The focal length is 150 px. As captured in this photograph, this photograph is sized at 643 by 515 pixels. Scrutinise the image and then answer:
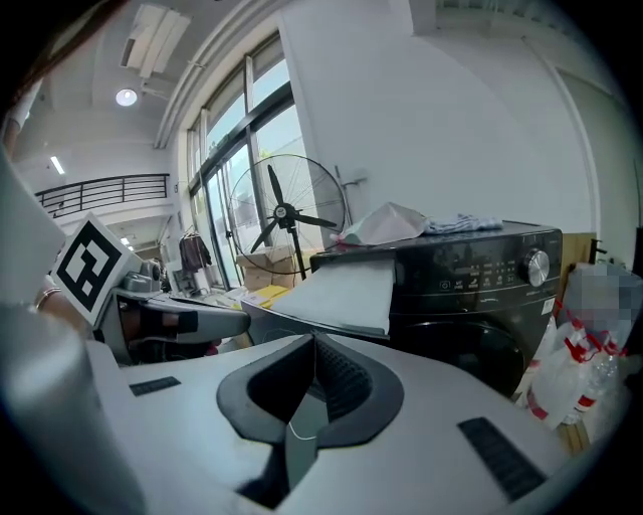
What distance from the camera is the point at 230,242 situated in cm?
226.1

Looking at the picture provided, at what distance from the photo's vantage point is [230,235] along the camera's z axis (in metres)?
2.18

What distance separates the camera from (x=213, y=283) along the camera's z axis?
3.05 m

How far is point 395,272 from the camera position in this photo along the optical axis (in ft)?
0.87

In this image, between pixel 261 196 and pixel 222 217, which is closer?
pixel 261 196

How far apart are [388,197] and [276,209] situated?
68.9 cm

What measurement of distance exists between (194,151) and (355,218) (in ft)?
13.40

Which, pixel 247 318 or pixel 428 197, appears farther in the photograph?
pixel 428 197

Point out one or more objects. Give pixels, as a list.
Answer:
- drawer [346,291]

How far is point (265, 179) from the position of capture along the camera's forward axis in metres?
1.64

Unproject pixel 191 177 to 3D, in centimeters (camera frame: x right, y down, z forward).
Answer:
(-296.0, -191.4, 265.0)

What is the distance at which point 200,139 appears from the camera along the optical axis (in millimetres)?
2116

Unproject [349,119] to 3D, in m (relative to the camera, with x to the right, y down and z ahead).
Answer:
(0.208, -0.959, 0.805)

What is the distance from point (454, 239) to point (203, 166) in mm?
3531

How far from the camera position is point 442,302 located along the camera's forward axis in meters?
0.22

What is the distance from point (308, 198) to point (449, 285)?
94.4cm

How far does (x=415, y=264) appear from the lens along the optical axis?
0.789 ft

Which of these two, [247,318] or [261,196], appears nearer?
[247,318]
